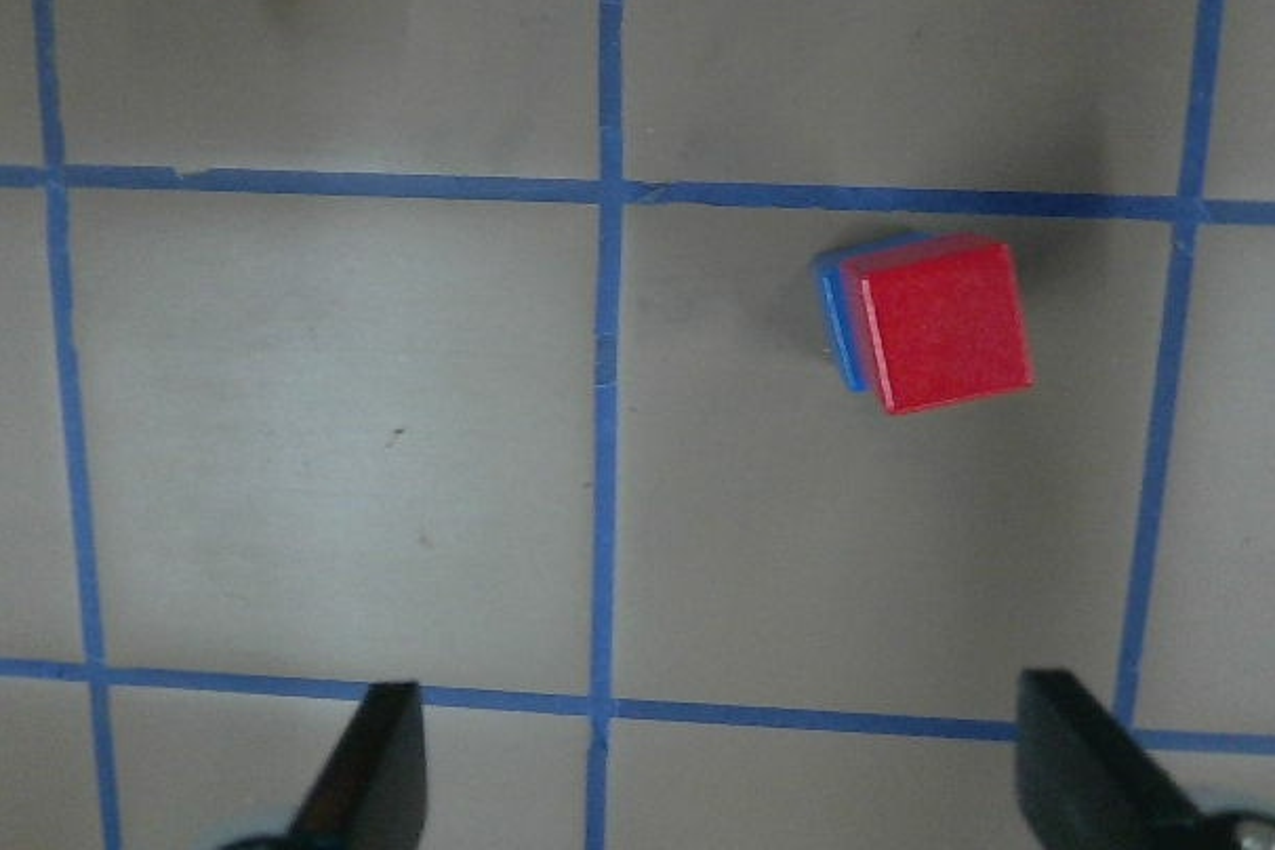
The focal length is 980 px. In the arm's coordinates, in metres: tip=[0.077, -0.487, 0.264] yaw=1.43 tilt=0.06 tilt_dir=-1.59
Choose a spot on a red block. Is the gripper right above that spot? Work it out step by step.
Red block: at (935, 304)
Spot straight below the gripper: (710, 402)
Error right in the picture ~ 0.074 m
Error up in the picture ~ 0.050 m
Picture right, in the arm's axes = (cos(yaw), sin(yaw)) = (cos(1.43), sin(1.43)) = (0.140, 0.990)
Picture up, in the arm's axes = (-sin(yaw), cos(yaw)) = (-0.990, 0.140)
Move = error right * picture right + error up * picture up = 0.074 * (0.140, 0.990) + 0.050 * (-0.990, 0.140) = (-0.039, 0.080) m
Goal = tip + move = (0.077, -0.487) + (-0.039, 0.080) = (0.038, -0.407) m
Length of the move = sqrt((-0.039)**2 + 0.080**2) = 0.089 m
Lined up (within 0.02 m)? 0.089 >= 0.02, so no
